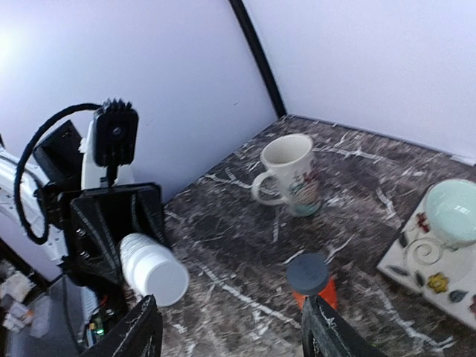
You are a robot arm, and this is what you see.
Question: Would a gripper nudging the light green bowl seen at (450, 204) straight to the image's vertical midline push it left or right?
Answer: left

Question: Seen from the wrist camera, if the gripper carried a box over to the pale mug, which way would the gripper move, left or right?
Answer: right

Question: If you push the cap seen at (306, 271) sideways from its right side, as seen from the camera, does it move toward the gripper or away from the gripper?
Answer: toward the gripper

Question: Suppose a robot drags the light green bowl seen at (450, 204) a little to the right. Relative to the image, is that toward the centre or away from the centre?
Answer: away from the centre

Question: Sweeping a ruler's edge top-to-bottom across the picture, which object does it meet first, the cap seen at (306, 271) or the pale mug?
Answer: the pale mug

